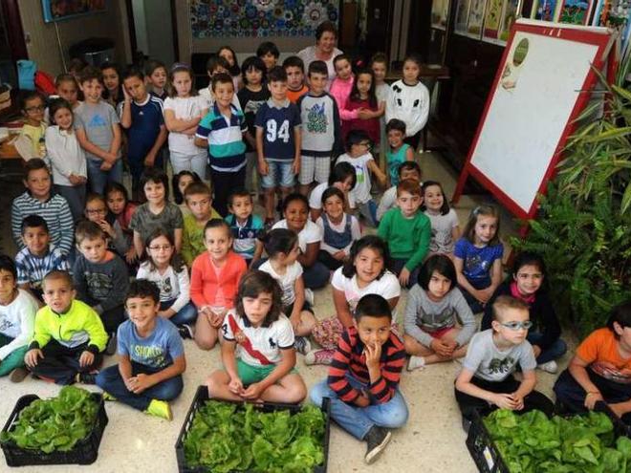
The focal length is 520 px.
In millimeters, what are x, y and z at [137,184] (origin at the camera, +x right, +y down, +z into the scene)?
(-1327, -383, 3806)

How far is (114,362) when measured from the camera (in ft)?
8.31

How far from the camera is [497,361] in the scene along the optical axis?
2.21 meters

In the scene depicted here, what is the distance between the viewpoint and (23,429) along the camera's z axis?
1911 mm

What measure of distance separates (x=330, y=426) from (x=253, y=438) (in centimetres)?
37

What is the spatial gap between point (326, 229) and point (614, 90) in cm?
168

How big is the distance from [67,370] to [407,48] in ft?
19.9

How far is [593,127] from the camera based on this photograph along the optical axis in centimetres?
279

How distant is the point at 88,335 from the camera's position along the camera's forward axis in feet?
7.86

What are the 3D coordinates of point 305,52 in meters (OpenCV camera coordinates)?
(-0.09, -1.62, 4.56)

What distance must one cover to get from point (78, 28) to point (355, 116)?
4.22 m

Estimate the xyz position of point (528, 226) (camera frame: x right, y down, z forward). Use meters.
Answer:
(1.29, -0.06, 3.22)

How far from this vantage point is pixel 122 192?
3276mm

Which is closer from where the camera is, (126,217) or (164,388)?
(164,388)

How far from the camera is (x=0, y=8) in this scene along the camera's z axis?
4765 millimetres

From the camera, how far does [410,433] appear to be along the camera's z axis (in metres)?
2.19

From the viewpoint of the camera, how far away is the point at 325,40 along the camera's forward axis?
4259 millimetres

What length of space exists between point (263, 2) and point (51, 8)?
2.65 metres

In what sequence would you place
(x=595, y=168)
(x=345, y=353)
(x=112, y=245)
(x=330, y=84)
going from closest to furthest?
(x=345, y=353) < (x=595, y=168) < (x=112, y=245) < (x=330, y=84)

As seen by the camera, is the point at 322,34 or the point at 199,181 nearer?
the point at 199,181

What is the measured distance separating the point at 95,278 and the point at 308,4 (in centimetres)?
544

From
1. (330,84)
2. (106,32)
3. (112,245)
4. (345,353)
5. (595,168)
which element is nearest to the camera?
(345,353)
